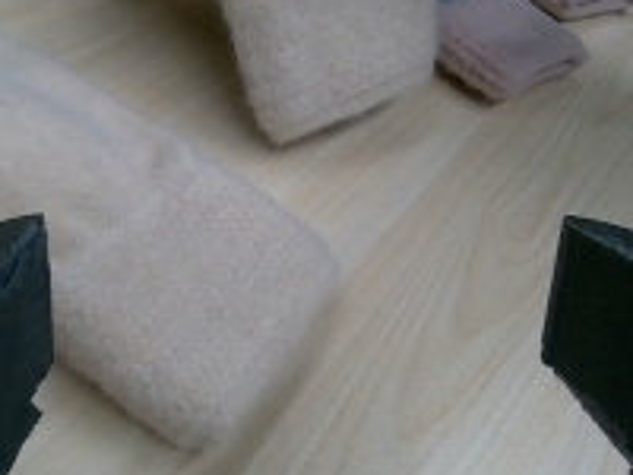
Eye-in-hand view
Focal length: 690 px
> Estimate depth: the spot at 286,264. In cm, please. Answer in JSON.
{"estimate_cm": 18.6}
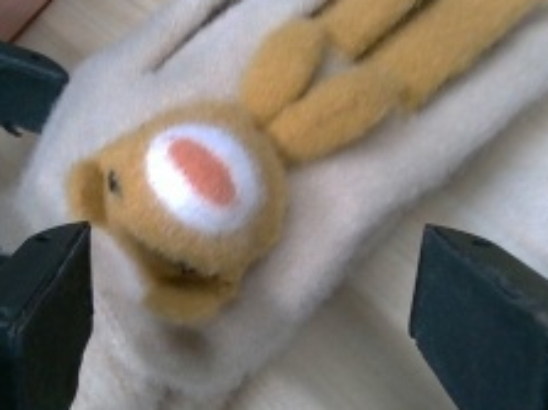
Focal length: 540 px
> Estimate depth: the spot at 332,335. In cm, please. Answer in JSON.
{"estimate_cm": 14.0}
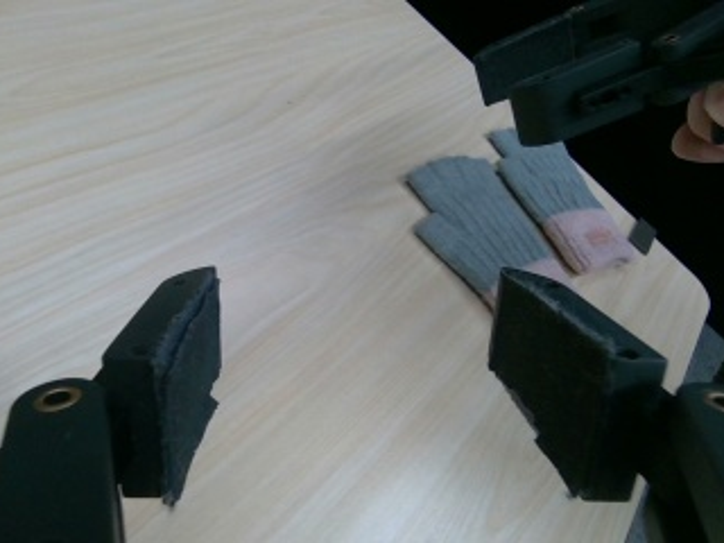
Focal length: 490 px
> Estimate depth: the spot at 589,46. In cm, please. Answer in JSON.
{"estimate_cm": 21.7}
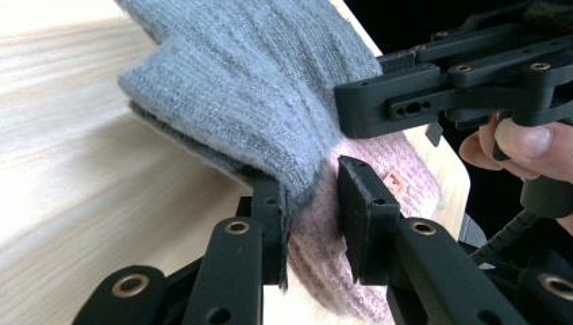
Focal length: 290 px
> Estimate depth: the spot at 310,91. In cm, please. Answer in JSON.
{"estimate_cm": 10.7}
